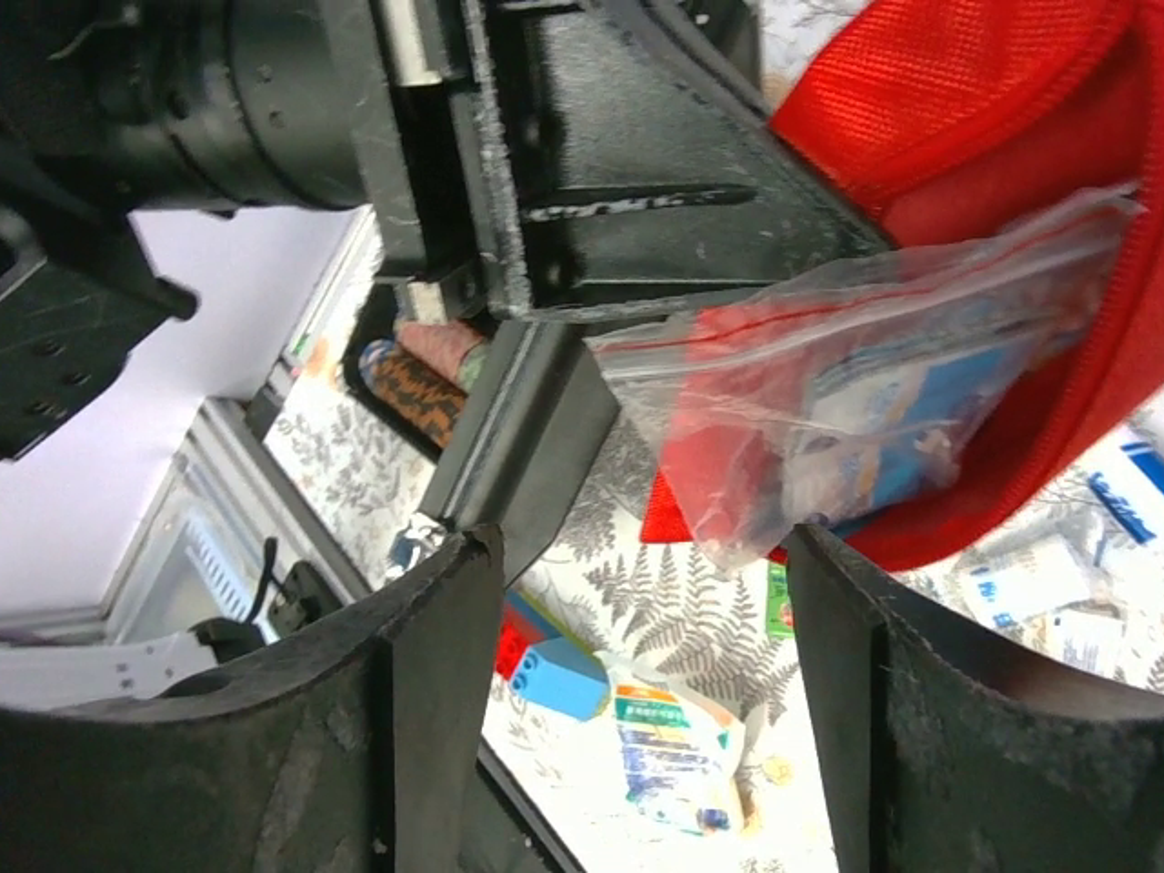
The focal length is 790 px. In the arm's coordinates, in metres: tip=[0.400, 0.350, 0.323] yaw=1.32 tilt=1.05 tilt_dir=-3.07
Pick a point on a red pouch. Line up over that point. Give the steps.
Red pouch: pixel (972, 108)
Where the gripper would land: (760, 534)
Error right in the image ≈ 0.061 m
Error up in the image ≈ 0.068 m
Image right, in the arm's axes = (cos(yaw), sin(yaw)) = (cos(1.32), sin(1.32)) = (0.248, 0.969)
Image up, in the arm's axes = (-sin(yaw), cos(yaw)) = (-0.969, 0.248)
Move = error right × image right + error up × image up = 0.061 × (0.248, 0.969) + 0.068 × (-0.969, 0.248) = (-0.051, 0.076) m
Target = tip + move = (0.400, 0.350) + (-0.051, 0.076) = (0.349, 0.426) m
Distance to move = √((-0.051)² + 0.076²) = 0.092 m
Lined up already (within 0.02 m)? 0.092 ≥ 0.02, so no
